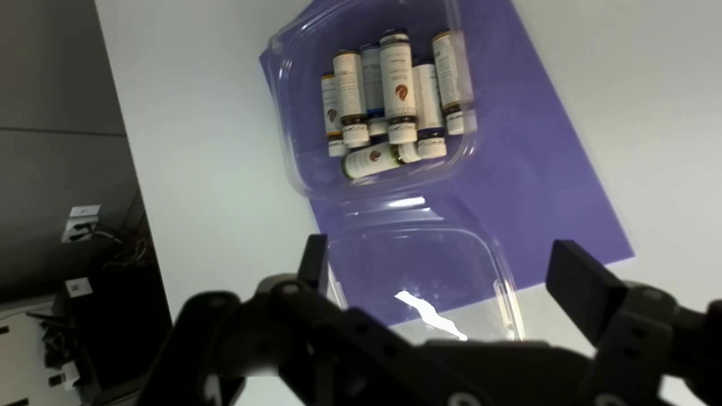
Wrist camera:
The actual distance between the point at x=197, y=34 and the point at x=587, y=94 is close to 48.1cm.
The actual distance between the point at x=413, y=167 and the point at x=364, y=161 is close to 4.4cm.
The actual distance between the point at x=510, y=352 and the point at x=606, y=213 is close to 23.1cm.
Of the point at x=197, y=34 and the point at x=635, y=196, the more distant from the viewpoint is the point at x=197, y=34.
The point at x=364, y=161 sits 37.2cm from the camera.
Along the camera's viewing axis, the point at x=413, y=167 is 36.2cm out.
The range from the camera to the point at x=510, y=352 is 9.4cm.
